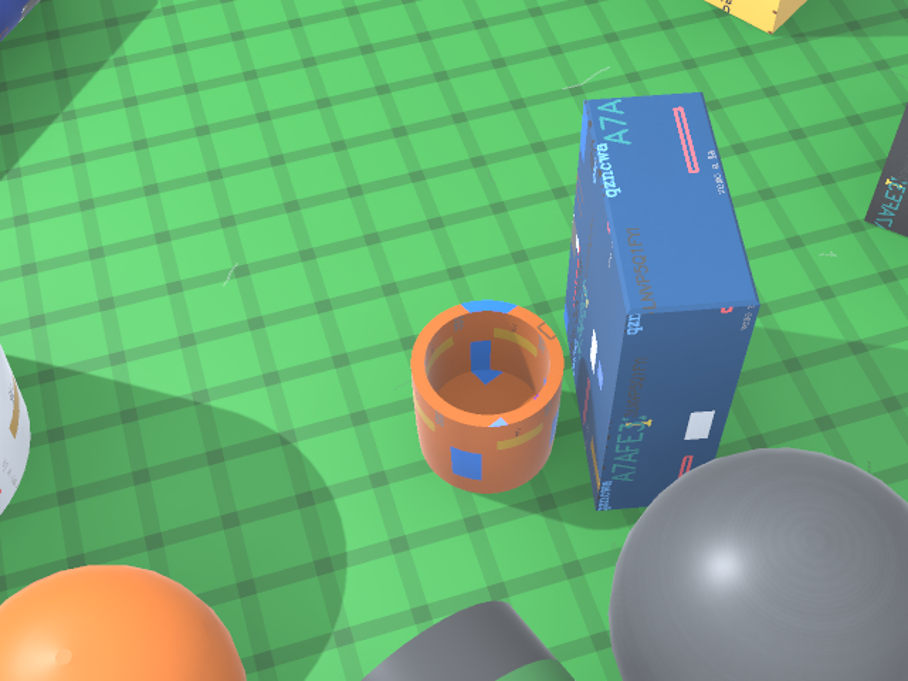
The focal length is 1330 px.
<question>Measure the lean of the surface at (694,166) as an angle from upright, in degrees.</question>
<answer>around 90°</answer>
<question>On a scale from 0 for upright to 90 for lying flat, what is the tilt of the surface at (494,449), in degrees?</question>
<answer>around 1°</answer>
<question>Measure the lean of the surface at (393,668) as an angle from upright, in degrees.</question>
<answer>around 81°</answer>
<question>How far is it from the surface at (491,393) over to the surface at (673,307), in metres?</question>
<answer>around 0.083 meters</answer>
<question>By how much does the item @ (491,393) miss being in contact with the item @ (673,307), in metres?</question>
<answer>around 0.006 meters</answer>
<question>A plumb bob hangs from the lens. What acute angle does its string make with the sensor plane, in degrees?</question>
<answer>around 55°</answer>
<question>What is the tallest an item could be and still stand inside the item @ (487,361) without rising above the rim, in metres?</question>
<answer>around 0.024 meters</answer>
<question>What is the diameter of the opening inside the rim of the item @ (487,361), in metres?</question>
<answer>around 0.028 meters</answer>
